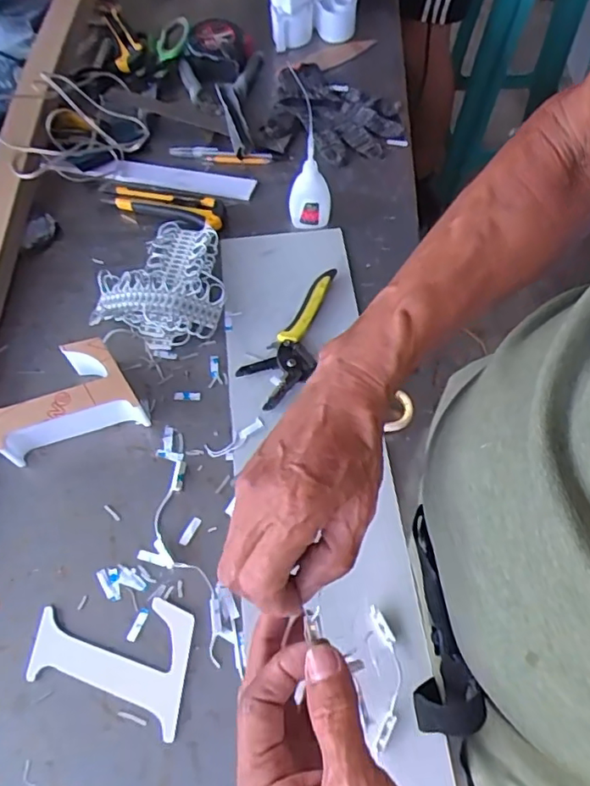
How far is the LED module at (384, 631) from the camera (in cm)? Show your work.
Edge pixels: (370, 607), (393, 650)
Real span ≈ 3.8 cm
Span in the image = √((393 − 370)² + (650 − 607)²) = 49 px
Focal length ≈ 570 px
Distance = focal length × real span / span in the image = 570 × 3.8 / 49 = 44.2 cm
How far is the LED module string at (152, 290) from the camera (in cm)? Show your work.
Edge pixels: (97, 284), (223, 285)
Real span ≈ 13.3 cm
Span in the image = √((223 − 97)² + (285 − 284)²) = 126 px
Distance = focal length × real span / span in the image = 570 × 13.3 / 126 = 60.2 cm
